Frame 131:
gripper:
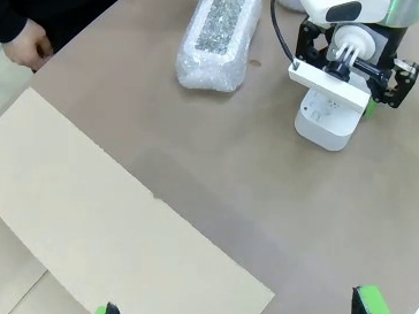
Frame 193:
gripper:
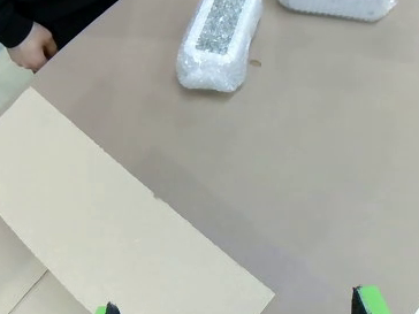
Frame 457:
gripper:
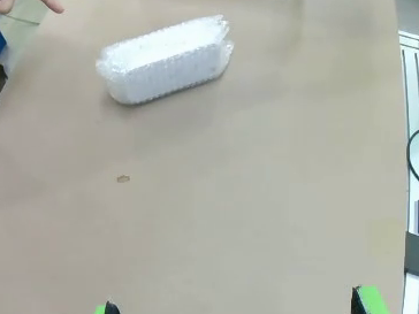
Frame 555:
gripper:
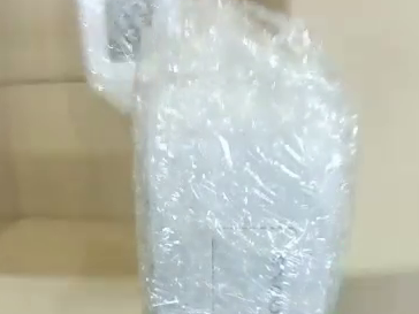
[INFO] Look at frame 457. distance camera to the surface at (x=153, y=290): 445 millimetres
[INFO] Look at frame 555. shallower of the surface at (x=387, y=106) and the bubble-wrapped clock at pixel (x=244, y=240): the bubble-wrapped clock at pixel (x=244, y=240)
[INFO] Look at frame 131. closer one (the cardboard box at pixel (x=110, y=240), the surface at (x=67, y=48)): the cardboard box at pixel (x=110, y=240)
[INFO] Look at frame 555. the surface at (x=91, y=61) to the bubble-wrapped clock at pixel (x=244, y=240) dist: 230 millimetres
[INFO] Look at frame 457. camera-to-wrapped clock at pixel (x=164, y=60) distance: 505 millimetres
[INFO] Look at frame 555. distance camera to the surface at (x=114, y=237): 339 millimetres
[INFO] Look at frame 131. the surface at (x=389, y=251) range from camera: 454 millimetres
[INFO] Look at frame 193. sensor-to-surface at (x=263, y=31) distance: 577 millimetres
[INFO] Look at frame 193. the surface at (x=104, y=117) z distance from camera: 537 millimetres
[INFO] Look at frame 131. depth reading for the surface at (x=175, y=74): 556 millimetres
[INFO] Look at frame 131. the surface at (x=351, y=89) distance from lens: 343 millimetres
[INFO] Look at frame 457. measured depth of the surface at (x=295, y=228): 477 millimetres
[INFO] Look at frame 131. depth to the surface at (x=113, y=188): 385 millimetres
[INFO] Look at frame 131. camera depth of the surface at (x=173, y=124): 527 millimetres
